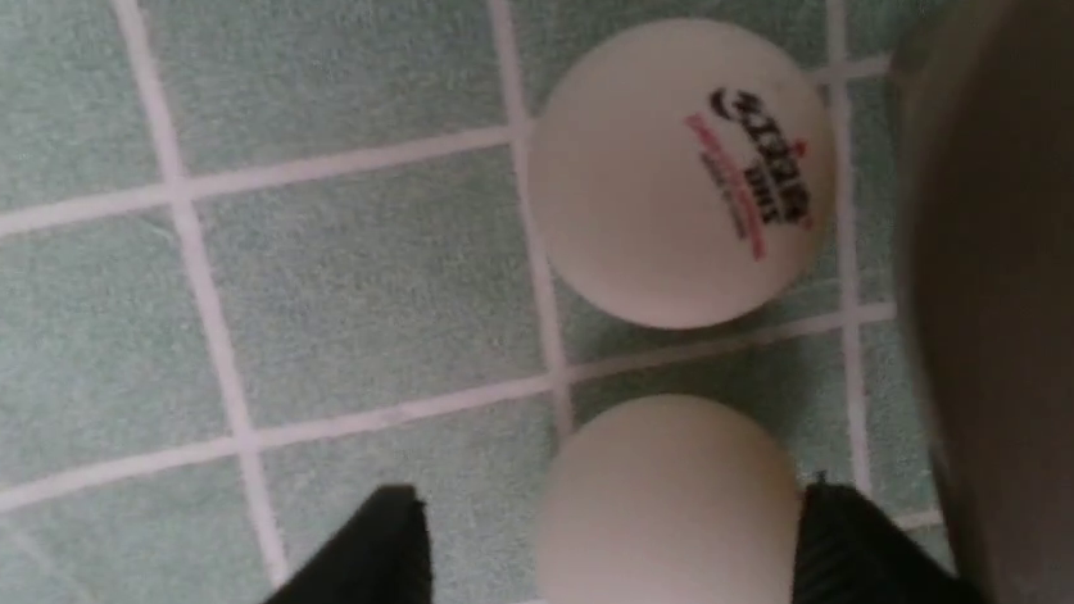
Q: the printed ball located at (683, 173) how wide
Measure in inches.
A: roughly 1.5 inches
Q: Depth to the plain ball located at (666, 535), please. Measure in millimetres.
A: roughly 149 millimetres
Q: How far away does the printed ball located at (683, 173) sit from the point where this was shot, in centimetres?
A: roughly 13.1 centimetres
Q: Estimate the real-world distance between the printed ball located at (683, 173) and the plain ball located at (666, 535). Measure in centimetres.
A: roughly 4.9 centimetres
